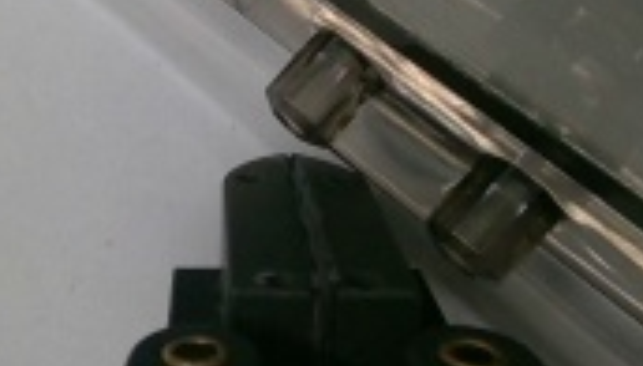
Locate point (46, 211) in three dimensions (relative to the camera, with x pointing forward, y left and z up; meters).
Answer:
(0.119, 0.042, -0.004)

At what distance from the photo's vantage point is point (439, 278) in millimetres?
93

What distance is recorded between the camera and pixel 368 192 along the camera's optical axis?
0.288 feet

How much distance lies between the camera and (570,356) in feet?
0.349

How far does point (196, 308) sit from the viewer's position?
8.1cm

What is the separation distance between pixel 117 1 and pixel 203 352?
0.256 feet

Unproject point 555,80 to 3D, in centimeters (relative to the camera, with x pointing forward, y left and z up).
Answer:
(11.7, -3.1, 1.4)

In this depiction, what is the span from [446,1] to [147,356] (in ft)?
0.249

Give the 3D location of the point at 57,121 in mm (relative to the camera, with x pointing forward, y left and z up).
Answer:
(123, 41, 10)

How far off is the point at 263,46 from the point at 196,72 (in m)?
0.011

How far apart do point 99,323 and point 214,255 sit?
19mm

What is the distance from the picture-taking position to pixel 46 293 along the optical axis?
0.378ft

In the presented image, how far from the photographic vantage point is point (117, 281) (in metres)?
0.114

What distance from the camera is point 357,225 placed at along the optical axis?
0.267 feet

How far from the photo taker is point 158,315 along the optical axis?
112mm

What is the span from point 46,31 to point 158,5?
0.019 meters

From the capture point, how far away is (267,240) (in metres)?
0.080
